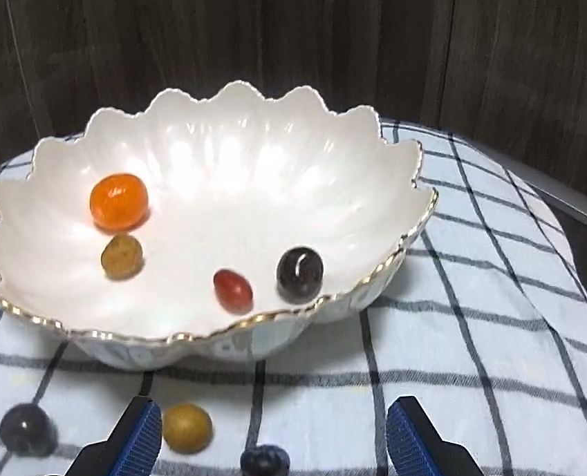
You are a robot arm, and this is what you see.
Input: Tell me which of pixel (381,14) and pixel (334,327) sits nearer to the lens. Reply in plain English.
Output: Pixel (334,327) is closer.
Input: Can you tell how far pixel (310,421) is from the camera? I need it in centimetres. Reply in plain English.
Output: Maybe 18.8 cm.
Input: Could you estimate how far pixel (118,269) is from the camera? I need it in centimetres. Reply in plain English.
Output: 24.9 cm from the camera.
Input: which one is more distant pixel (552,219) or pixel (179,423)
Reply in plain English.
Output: The farther one is pixel (552,219).
